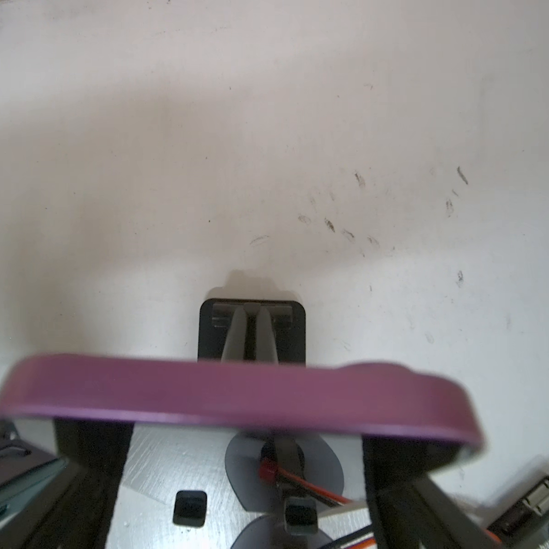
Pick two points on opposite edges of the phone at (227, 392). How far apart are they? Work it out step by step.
Physical span ≈ 6.2 cm
Edge pixels: (6, 377), (473, 409)
Span in the image = √((473 − 6)² + (409 − 377)²) = 468 px
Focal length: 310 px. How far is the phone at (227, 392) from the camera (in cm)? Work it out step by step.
Distance = focal length × physical span / span in the image = 310 × 6.2 / 468 = 4.1 cm
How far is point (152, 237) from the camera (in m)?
0.219
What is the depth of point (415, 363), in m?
0.202
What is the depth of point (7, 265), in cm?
22.1
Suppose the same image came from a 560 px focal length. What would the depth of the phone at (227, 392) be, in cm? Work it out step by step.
Distance = focal length × physical span / span in the image = 560 × 6.2 / 468 = 7.4 cm
